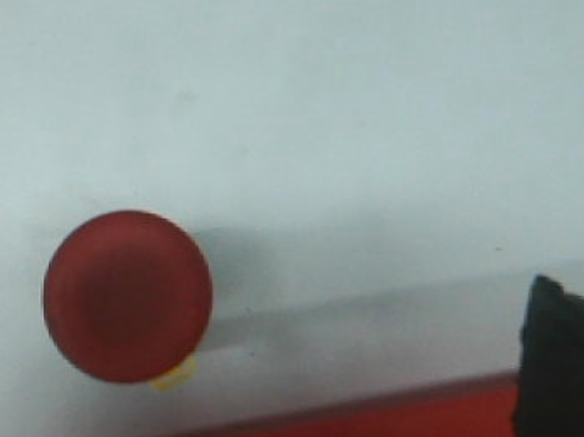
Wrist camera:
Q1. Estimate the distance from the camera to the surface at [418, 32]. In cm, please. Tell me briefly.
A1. 29.9 cm.

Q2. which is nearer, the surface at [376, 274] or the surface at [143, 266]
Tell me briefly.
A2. the surface at [143, 266]

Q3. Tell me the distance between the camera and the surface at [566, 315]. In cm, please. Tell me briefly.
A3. I'd say 9.7 cm.

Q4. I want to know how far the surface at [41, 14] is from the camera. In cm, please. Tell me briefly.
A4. Maybe 27.6 cm.

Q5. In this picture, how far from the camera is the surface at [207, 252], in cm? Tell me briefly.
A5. It's roughly 27.1 cm from the lens.

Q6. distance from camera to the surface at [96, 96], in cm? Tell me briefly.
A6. That's 27.5 cm.

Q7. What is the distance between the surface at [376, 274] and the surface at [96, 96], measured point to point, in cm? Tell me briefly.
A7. About 11.2 cm.

